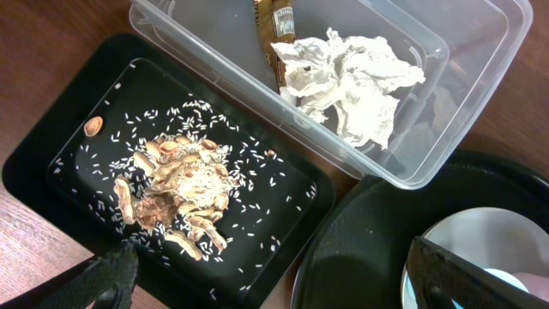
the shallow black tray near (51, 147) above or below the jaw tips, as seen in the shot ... Above.
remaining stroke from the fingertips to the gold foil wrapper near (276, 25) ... 245 mm.
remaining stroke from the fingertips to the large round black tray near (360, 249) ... 160 mm.
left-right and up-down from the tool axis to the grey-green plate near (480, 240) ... 234 mm to the right; 152 mm down.
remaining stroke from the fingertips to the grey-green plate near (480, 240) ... 168 mm.
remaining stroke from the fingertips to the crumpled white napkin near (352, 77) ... 221 mm.
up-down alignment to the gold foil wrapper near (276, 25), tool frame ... 67 mm up.
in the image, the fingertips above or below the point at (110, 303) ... Above.
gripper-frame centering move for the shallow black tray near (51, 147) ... 228 mm to the left; 44 mm down.
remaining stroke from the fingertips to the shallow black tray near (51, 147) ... 186 mm.
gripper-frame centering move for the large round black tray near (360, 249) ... 95 mm to the right; 156 mm down.
